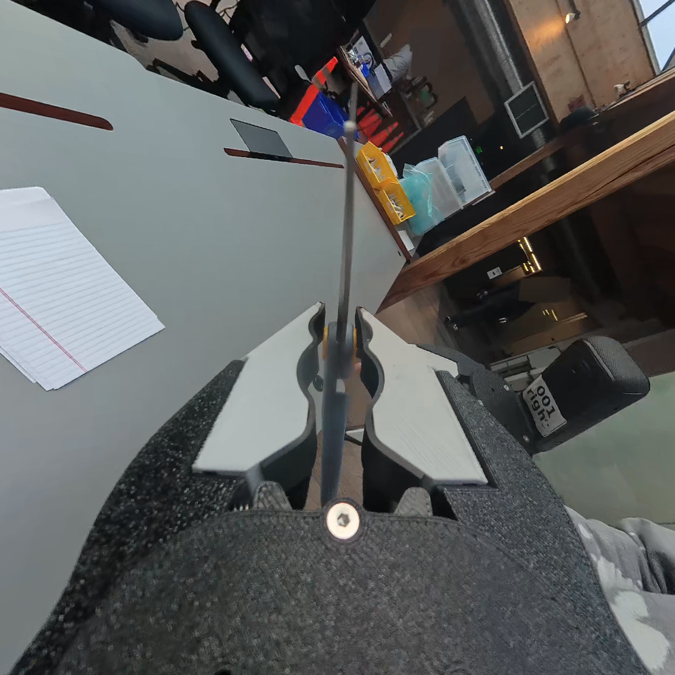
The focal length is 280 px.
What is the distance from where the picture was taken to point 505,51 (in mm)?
4844

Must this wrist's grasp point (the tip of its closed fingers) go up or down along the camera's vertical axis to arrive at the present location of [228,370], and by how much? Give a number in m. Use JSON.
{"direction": "down", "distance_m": 0.025}

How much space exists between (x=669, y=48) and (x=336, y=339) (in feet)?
24.084

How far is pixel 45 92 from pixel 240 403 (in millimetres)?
568

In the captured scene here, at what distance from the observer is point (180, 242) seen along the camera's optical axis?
17.60 inches

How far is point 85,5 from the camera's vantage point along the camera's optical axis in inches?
43.86

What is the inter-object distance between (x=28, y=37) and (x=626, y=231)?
285.27 inches

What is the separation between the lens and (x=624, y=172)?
1390 mm

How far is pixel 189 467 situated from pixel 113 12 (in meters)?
1.693

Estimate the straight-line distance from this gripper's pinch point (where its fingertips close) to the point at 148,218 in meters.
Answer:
0.417

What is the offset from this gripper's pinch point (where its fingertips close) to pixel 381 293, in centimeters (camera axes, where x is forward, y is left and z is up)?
(98.1, -17.8, 16.4)

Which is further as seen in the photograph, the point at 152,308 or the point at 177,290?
the point at 177,290

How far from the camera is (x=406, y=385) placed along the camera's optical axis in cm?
8.7

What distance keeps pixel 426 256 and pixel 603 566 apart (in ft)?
6.135

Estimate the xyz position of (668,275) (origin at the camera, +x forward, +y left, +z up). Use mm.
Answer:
(4672, -5455, 1018)

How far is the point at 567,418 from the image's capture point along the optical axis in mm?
197

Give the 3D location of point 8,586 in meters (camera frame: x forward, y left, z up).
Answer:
(0.208, 0.242, -0.183)

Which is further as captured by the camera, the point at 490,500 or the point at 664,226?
the point at 664,226

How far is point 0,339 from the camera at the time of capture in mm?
253

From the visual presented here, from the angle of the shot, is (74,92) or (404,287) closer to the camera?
(74,92)

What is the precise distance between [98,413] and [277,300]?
353mm

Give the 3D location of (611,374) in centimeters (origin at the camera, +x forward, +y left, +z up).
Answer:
(16.8, -16.2, -2.2)

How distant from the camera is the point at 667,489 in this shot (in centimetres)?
142.5

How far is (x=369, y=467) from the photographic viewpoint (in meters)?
0.075

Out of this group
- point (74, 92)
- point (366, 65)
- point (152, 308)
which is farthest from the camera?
point (366, 65)

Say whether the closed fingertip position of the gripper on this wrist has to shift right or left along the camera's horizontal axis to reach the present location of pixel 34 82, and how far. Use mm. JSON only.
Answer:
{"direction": "left", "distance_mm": 388}

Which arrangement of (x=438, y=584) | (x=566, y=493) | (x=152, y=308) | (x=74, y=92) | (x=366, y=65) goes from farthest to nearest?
(x=366, y=65)
(x=566, y=493)
(x=74, y=92)
(x=152, y=308)
(x=438, y=584)
